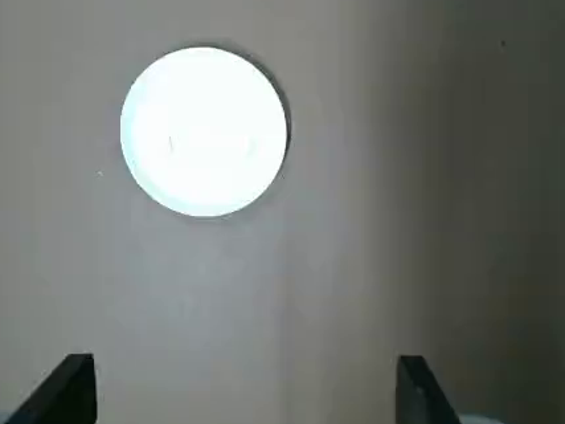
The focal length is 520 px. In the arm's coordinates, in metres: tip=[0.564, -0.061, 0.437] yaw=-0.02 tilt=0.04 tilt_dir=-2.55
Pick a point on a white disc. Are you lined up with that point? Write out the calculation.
White disc: at (204, 130)
Going straight down, the gripper lands at: (286, 184)
Gap right in the picture ~ -0.092 m
Gap up in the picture ~ 0.062 m
Picture right, in the arm's axes = (cos(yaw), sin(yaw)) = (cos(-0.02), sin(-0.02)) = (1.000, -0.020)
Picture up, in the arm's axes = (-sin(yaw), cos(yaw)) = (0.020, 1.000)
Move = gap right * picture right + gap up * picture up = -0.092 * (1.000, -0.020) + 0.062 * (0.020, 1.000) = (-0.091, 0.064) m
Goal = tip + move = (0.564, -0.061) + (-0.091, 0.064) = (0.473, 0.003) m
Distance to move = sqrt((-0.091)**2 + 0.064**2) = 0.111 m
Lined up (within 0.02 m)? 0.111 >= 0.02, so no
